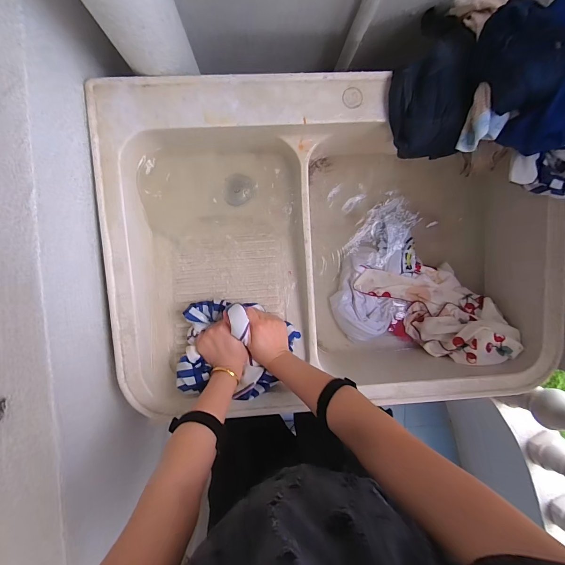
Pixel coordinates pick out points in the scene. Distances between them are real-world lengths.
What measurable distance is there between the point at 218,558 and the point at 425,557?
15.9 cm

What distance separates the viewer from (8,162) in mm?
389

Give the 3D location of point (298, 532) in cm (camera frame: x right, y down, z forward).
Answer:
(1.3, 20.7, 25.9)

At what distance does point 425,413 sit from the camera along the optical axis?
4.344ft

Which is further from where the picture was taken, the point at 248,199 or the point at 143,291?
the point at 248,199

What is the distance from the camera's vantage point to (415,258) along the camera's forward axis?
0.740m

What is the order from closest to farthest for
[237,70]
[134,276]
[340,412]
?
[340,412]
[134,276]
[237,70]

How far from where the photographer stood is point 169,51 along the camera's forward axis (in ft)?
1.558

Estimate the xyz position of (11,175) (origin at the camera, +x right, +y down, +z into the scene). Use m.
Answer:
(-0.340, -0.134, 0.391)

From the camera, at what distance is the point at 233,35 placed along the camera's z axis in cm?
61.1

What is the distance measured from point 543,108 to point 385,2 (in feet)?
1.035

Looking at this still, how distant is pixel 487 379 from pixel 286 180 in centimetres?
55.0

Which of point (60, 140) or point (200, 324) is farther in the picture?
point (200, 324)

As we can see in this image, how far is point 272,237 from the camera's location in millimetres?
650

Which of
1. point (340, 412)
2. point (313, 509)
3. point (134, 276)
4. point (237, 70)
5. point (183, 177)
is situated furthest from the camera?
point (237, 70)

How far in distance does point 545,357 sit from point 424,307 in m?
0.235

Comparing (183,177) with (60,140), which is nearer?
(60,140)

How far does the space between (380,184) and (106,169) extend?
56.8cm

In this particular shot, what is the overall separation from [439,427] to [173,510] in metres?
1.281

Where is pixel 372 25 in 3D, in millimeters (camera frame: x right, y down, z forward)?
(167, -478, 581)

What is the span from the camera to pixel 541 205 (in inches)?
23.14

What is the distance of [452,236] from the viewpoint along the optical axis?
0.759 m

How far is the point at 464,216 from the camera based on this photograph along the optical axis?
732mm
